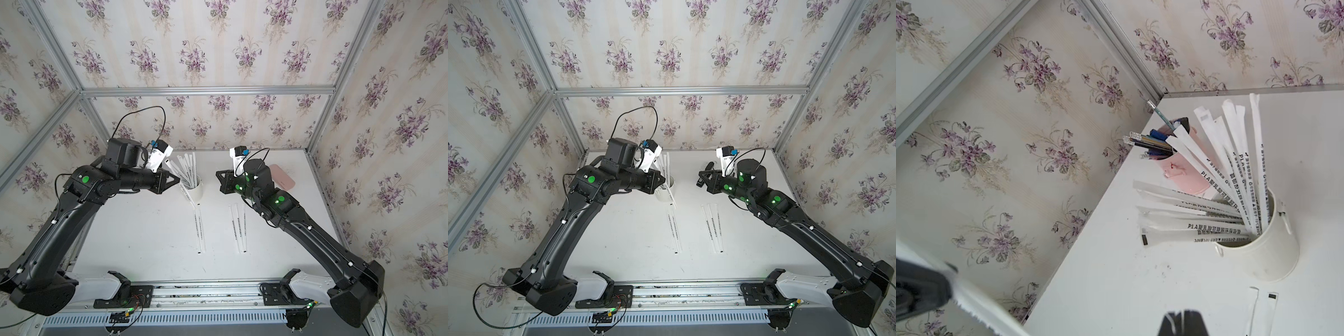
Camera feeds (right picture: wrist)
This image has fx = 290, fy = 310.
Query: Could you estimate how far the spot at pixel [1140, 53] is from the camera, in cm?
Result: 81.6cm
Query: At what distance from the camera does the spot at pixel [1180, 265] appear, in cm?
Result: 49.3cm
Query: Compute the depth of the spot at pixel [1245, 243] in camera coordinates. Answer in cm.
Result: 37.1cm
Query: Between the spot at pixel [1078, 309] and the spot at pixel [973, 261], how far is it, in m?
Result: 0.264m
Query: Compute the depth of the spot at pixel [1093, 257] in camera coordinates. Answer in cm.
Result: 65.9cm
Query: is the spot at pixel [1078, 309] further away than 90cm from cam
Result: Nope
